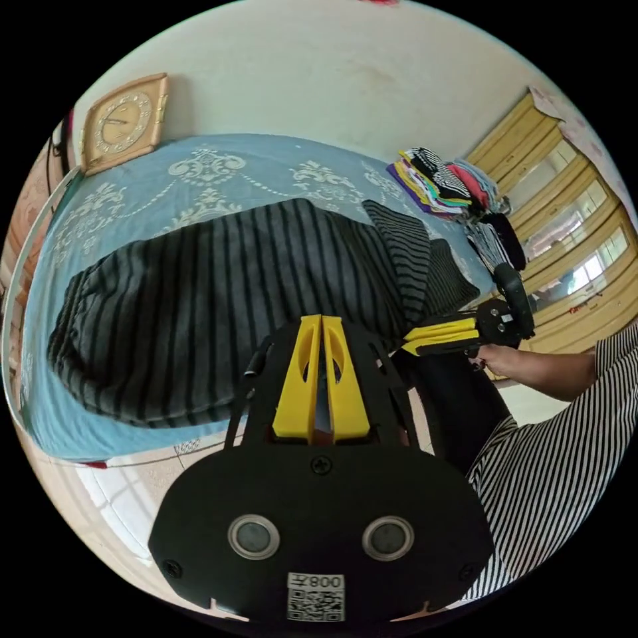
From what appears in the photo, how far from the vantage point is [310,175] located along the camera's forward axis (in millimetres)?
589

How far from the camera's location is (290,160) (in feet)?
1.941

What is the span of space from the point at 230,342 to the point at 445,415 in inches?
20.82

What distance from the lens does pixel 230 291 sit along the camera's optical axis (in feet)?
0.987

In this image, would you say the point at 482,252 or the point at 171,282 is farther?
the point at 482,252

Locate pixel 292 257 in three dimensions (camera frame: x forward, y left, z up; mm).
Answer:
(361, 57, 134)

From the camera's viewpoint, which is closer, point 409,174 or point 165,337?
point 165,337

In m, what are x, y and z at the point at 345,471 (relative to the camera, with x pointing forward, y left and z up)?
(0.046, -0.008, -0.044)

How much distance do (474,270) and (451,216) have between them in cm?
44.9

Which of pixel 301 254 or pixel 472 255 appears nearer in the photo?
pixel 301 254

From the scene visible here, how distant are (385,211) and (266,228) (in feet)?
1.713

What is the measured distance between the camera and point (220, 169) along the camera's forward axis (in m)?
0.447

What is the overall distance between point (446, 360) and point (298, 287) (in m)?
0.448

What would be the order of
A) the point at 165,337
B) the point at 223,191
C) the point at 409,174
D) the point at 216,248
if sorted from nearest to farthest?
the point at 165,337 < the point at 216,248 < the point at 223,191 < the point at 409,174

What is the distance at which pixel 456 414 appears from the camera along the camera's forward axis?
36.7 cm

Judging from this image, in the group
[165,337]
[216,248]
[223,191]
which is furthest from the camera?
[223,191]

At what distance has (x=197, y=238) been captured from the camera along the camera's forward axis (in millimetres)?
305

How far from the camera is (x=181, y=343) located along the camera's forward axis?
238mm

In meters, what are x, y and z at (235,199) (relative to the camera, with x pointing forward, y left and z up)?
(0.419, 0.235, 0.344)

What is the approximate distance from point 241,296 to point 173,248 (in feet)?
0.585

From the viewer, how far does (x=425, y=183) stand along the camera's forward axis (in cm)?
82.9

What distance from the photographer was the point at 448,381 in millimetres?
424

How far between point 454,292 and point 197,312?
0.799 meters
